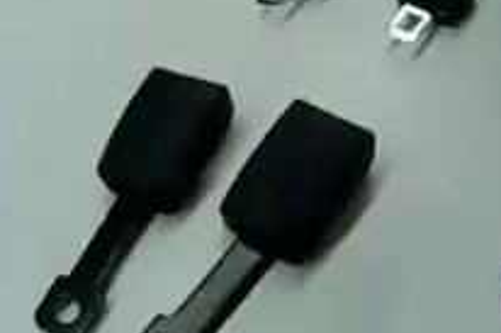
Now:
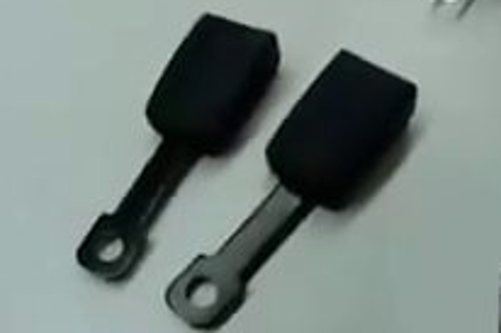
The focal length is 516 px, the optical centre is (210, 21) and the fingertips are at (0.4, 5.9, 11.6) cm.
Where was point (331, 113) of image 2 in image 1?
[287, 165]
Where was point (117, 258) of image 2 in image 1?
[75, 321]
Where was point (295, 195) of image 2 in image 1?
[254, 251]
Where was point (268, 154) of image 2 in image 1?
[224, 210]
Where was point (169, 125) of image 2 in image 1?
[121, 183]
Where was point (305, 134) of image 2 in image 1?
[261, 188]
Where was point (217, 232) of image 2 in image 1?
[175, 291]
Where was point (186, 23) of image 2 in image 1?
[137, 79]
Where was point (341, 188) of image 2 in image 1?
[301, 242]
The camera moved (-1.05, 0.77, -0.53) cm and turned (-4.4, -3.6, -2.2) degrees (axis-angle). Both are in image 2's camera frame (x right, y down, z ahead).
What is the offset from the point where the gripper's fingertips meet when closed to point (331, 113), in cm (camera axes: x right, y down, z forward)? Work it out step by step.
Same point in image 1: (287, 165)
Lens distortion: too large to triangulate
Depth by eye ≈ 24.3 cm
Right of the camera ≈ 5.9 cm
Down from the camera ≈ 4.5 cm
From the fingertips = (right, down, depth) - fingertips = (5.9, 4.5, 24.3) - (0.4, 5.9, 11.6) = (5.5, -1.4, 12.7) cm
Is that point where the fingertips would close? no
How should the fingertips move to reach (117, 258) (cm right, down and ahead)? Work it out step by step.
Same point in image 1: (75, 321)
Lens distortion: too large to triangulate
Depth by eye ≈ 22.5 cm
Right of the camera ≈ -4.4 cm
Down from the camera ≈ 11.4 cm
From the fingertips = (right, down, depth) - fingertips = (-4.4, 11.4, 22.5) - (0.4, 5.9, 11.6) = (-4.8, 5.5, 10.9) cm
Is that point where the fingertips would close? no
